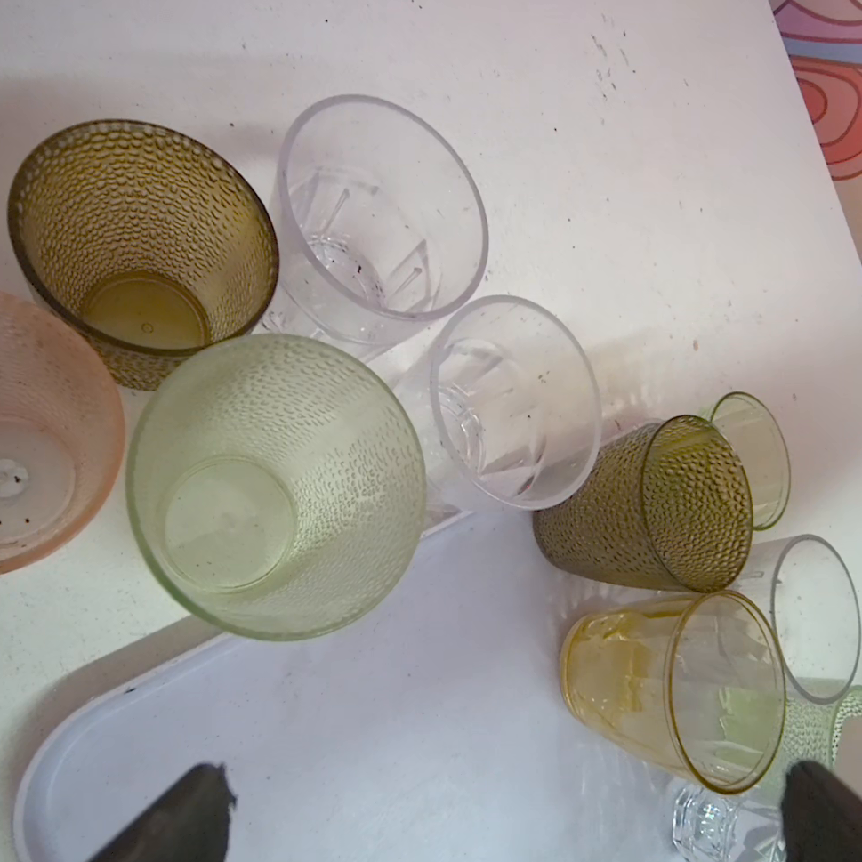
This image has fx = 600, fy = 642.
Must the end effector translate rightward to align with the lilac tray seen at (x=386, y=770)?
Answer: nope
How far is the lilac tray seen at (x=386, y=770) beyond where the jaws currently end, along the gripper axis? Roughly is fine. Don't use digits.
Answer: five inches
